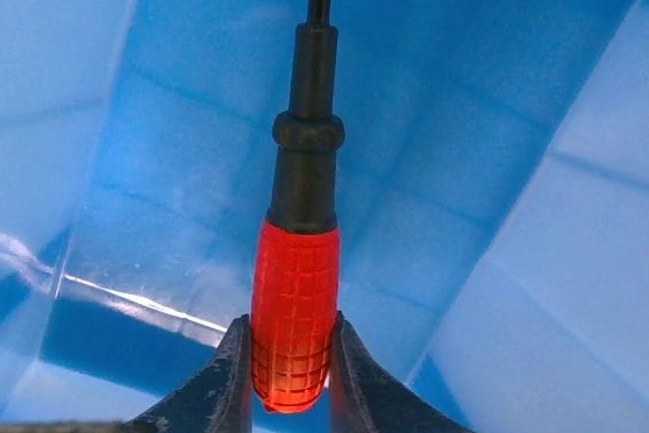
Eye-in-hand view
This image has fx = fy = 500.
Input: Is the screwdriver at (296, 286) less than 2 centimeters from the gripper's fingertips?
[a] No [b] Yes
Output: [a]
